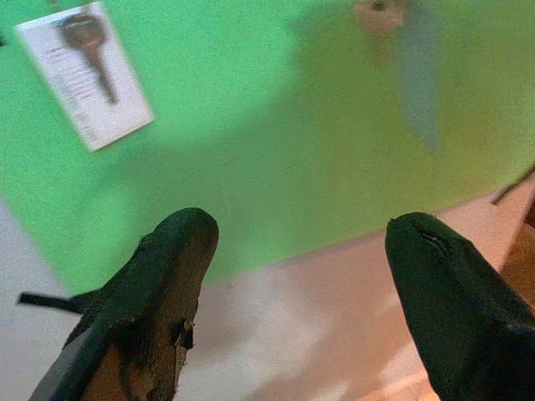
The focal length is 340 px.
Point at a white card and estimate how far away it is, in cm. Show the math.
Location: (103, 117)
Edges: (53, 89), (125, 53)
Span in the image = √((125 − 53)² + (89 − 53)²) = 80 px
Real span ≈ 4.4 cm
Distance from the camera = focal length × real span / span in the image = 340 × 4.4 / 80 = 18.7 cm
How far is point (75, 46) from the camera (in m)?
0.18
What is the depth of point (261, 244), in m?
0.32
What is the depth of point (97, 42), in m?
0.18
